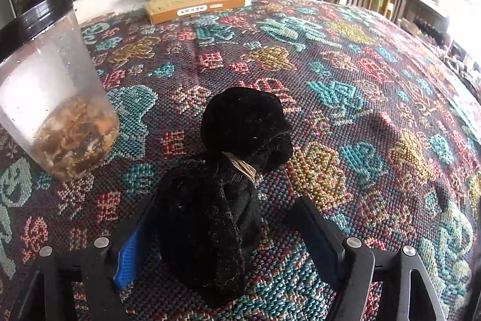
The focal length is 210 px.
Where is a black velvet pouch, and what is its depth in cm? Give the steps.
Position in the image: (228, 169)
Edges: (165, 174), (259, 206)
Size in pixels = sqrt((259 - 165)^2 + (206 - 174)^2) = 99 px
Actual size: about 4.8 cm
Depth = focal length * actual size / size in pixels = 210 * 4.8 / 99 = 10.2 cm
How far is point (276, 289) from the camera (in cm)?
8.6
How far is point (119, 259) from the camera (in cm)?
6.1
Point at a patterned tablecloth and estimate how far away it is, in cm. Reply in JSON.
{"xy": [365, 108], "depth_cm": 16.3}
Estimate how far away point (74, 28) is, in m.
0.088
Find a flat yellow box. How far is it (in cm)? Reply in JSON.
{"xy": [192, 4], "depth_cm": 31.5}
